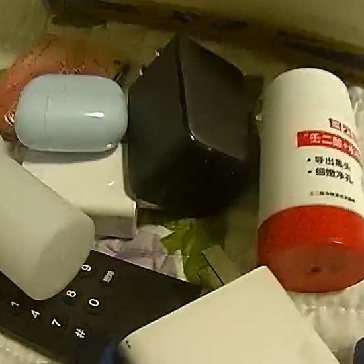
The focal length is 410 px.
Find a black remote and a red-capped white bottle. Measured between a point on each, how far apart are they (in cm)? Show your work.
Black remote: at (31, 296), depth: about 11.7 cm
Red-capped white bottle: at (312, 177), depth: about 11.7 cm
Difference in the image plane: about 9.5 cm
Depth difference = 11.7 - 11.7 = 0.0 cm
Distance = sqrt(difference in the image plane^2 + depth difference^2) = sqrt(9.5^2 + 0.0^2) = 9.5 cm
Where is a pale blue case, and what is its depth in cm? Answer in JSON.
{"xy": [71, 113], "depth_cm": 14.6}
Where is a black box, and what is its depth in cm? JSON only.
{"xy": [186, 137], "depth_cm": 13.1}
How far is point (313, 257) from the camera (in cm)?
11.4
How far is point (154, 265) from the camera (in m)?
0.15
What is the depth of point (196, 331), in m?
0.10
